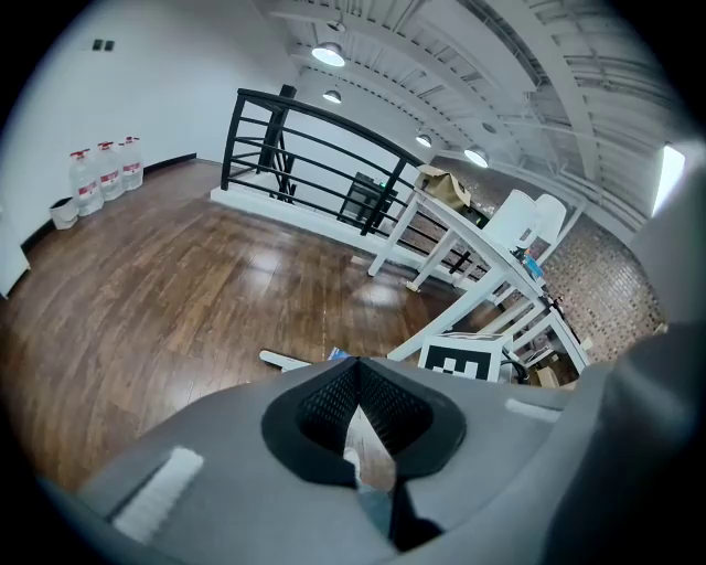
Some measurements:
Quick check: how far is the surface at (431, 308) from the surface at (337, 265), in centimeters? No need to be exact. Around 96 centimeters.
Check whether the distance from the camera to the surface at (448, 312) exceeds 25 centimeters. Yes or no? Yes.
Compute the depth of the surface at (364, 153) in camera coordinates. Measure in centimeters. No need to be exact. Around 433 centimeters.
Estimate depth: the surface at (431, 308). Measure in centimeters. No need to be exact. Around 145 centimeters.
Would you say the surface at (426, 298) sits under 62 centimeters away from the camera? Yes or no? No.
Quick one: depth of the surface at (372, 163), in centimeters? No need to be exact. Around 122 centimeters.
